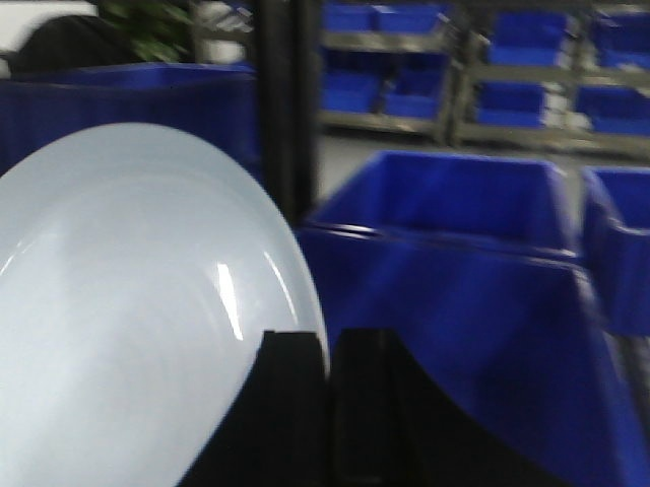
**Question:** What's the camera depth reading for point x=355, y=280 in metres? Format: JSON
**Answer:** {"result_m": 0.623}

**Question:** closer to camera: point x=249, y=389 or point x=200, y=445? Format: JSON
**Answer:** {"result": "point x=249, y=389"}

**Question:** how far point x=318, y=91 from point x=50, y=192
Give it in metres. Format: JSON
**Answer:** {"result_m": 0.710}

